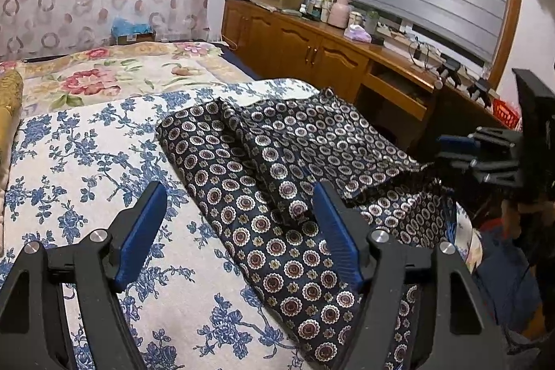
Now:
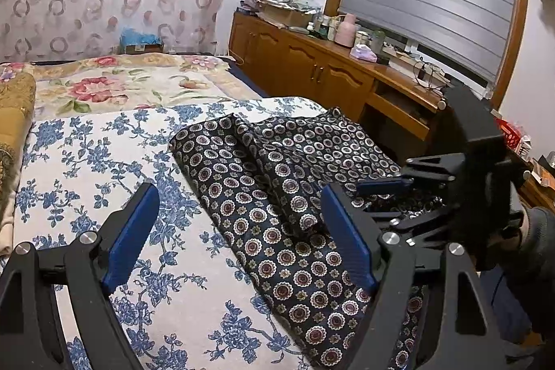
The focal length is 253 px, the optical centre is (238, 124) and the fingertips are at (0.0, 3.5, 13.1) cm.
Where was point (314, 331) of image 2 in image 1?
[307, 325]
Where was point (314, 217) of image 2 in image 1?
[304, 204]
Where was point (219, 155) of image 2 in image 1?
[206, 141]
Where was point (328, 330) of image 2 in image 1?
[322, 324]
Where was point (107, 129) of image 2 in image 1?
[94, 121]
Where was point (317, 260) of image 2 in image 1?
[310, 248]
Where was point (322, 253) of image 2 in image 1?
[315, 241]
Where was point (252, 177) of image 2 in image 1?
[240, 163]
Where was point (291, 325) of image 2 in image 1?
[283, 319]
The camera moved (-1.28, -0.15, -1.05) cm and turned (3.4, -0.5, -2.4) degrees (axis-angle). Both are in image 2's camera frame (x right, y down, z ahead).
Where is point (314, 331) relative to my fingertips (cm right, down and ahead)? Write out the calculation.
Match in image 1: (307, 325)
Lens distortion: too large to triangulate
Depth ~ 13.9 cm
Right of the camera ~ 5.9 cm
Down from the camera ~ 16.1 cm
From the fingertips = (right, down, depth) - fingertips = (5.9, 16.1, 13.9) - (0.0, 3.5, 13.1) = (5.9, 12.6, 0.8) cm
Between the fingers? no
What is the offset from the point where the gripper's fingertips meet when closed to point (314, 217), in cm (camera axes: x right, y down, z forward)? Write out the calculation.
Match in image 1: (304, 204)
Lens distortion: too large to triangulate
Depth ~ 20.0 cm
Right of the camera ~ 6.5 cm
Down from the camera ~ 8.0 cm
From the fingertips = (right, down, depth) - fingertips = (6.5, 8.0, 20.0) - (0.0, 3.5, 13.1) = (6.5, 4.5, 6.9) cm
Between the fingers? no
